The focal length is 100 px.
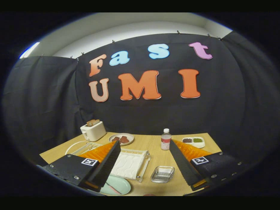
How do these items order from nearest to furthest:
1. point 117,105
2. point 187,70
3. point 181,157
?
point 181,157, point 187,70, point 117,105

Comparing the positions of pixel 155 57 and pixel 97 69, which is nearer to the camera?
pixel 155 57

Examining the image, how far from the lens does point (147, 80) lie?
0.72 metres

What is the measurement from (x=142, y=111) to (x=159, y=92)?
0.22m

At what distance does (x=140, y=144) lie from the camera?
0.62 m

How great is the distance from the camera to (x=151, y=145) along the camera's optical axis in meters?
0.60

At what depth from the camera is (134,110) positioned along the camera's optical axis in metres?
0.80

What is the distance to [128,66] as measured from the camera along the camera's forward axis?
74.6cm

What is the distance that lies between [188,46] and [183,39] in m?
0.09

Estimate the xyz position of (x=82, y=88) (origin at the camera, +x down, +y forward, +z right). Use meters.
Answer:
(-0.220, 0.961, -0.644)

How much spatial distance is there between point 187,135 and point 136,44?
953 millimetres

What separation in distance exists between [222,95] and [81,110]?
1.40 m

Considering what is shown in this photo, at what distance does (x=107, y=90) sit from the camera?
0.85 meters

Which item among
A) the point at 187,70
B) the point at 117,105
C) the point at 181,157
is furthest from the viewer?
the point at 117,105

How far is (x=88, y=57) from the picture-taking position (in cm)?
86.3

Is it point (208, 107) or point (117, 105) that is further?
point (117, 105)

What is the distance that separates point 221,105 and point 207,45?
57.7cm

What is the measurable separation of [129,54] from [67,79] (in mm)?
798

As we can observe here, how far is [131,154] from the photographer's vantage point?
498mm

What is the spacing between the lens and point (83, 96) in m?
0.97

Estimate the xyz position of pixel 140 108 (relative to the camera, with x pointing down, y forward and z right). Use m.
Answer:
(0.034, 0.783, 0.000)

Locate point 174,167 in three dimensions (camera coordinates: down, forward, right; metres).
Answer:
(0.344, 0.365, 0.165)

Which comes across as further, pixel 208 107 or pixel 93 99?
pixel 93 99
